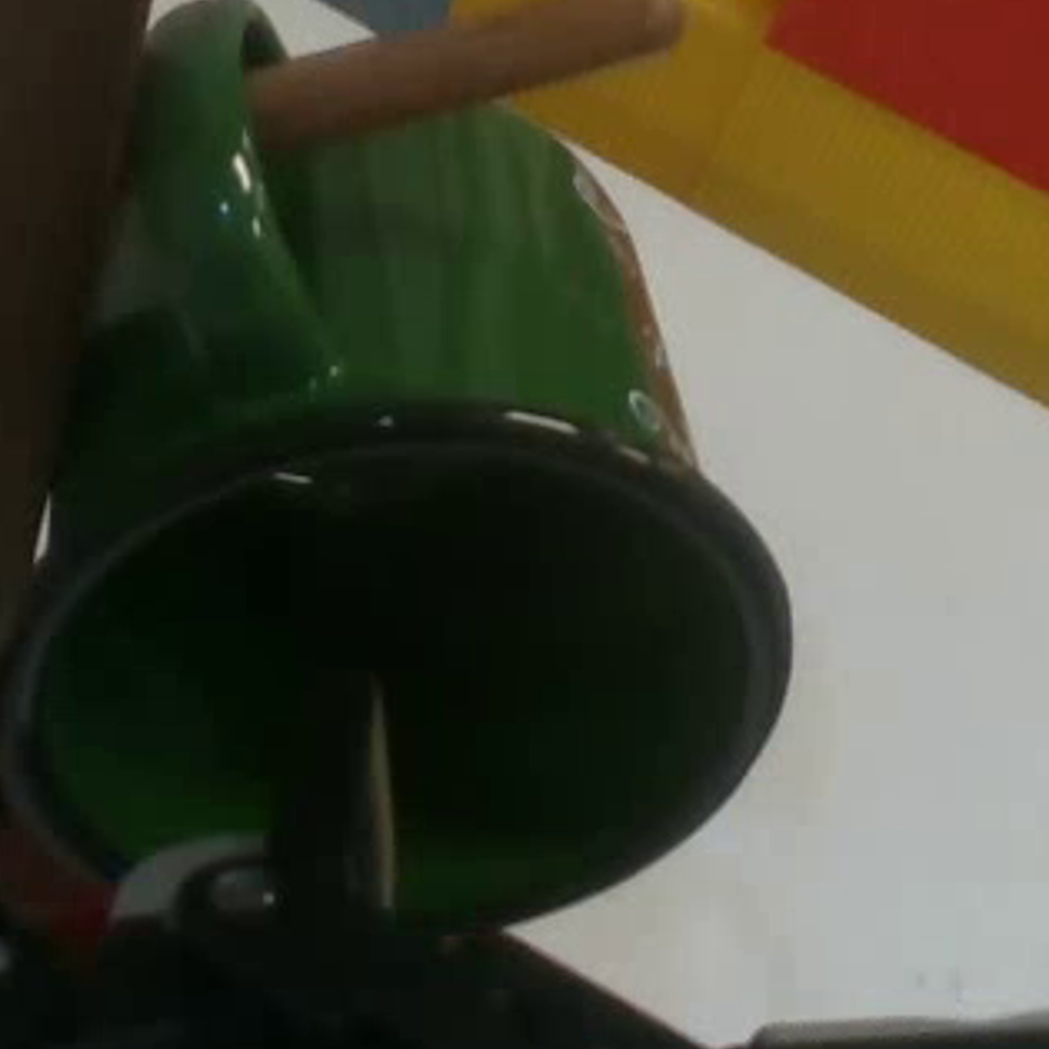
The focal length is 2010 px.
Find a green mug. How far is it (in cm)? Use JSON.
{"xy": [377, 424], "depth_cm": 20.2}
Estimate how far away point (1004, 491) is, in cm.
62.2
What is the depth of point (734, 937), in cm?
49.3
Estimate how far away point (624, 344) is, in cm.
22.8
